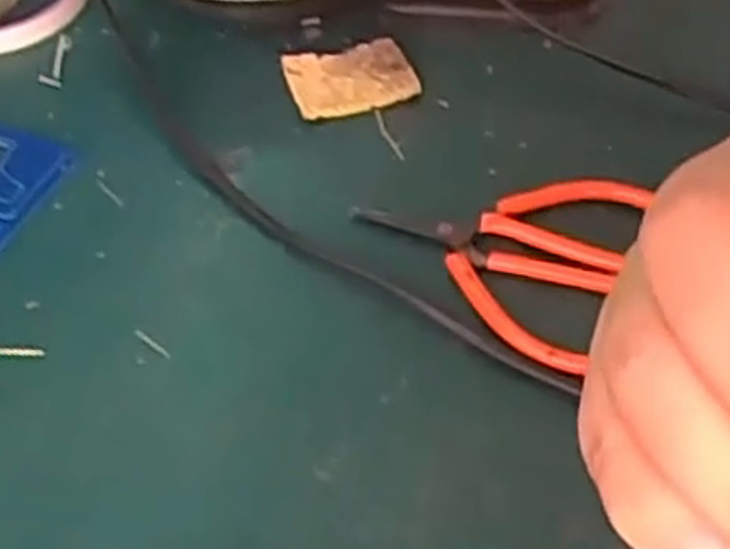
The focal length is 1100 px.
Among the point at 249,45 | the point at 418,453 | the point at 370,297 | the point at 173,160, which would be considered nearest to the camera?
the point at 418,453

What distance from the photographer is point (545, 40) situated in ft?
1.472

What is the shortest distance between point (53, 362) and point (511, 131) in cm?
18.9

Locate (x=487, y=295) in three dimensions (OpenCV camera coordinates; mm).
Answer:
(40, 7, 360)

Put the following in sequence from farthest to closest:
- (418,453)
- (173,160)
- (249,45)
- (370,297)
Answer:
(249,45)
(173,160)
(370,297)
(418,453)

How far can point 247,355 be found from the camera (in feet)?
1.162

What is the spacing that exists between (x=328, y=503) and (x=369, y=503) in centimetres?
1.2

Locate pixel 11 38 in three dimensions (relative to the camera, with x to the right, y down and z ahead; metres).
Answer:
(-0.146, -0.097, 0.461)

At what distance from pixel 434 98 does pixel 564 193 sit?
0.241 feet

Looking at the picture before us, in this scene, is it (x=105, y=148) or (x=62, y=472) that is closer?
(x=62, y=472)

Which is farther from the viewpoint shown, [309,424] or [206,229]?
[206,229]

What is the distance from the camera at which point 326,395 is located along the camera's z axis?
13.50 inches

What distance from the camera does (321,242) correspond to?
0.383 meters

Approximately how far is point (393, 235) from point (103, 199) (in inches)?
4.18

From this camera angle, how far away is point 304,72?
0.438m

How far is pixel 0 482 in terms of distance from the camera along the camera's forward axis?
1.068 ft

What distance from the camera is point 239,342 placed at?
0.357 m

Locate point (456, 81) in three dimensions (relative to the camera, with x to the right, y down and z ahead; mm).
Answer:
(37, -78, 443)

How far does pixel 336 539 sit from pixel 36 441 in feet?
0.311

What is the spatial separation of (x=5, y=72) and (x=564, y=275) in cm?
24.0

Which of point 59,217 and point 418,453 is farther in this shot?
point 59,217

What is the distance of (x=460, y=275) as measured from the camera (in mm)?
366

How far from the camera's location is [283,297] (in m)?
0.369
